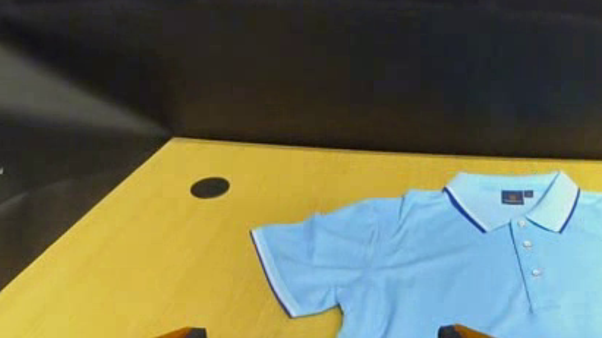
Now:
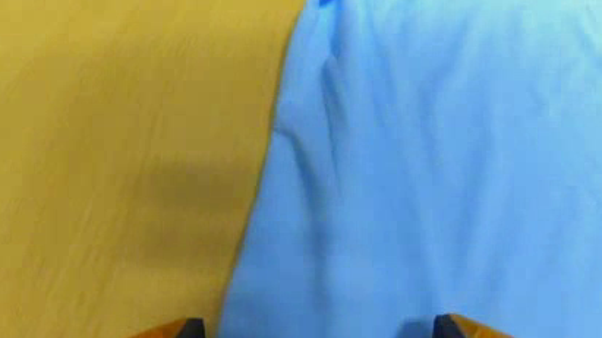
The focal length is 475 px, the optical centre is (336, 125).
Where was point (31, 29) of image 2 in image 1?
[103, 335]
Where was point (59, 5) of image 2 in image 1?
[130, 308]
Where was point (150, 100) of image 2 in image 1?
out of view
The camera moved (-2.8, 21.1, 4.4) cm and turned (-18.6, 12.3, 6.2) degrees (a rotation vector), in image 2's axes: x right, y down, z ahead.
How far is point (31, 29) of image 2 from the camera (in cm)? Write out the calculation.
In image 1: (103, 335)
Lens distortion: too large to triangulate
Depth ≈ 31.2 cm
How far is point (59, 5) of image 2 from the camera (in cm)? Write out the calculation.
In image 1: (130, 308)
Lens distortion: too large to triangulate
Depth ≈ 34.2 cm
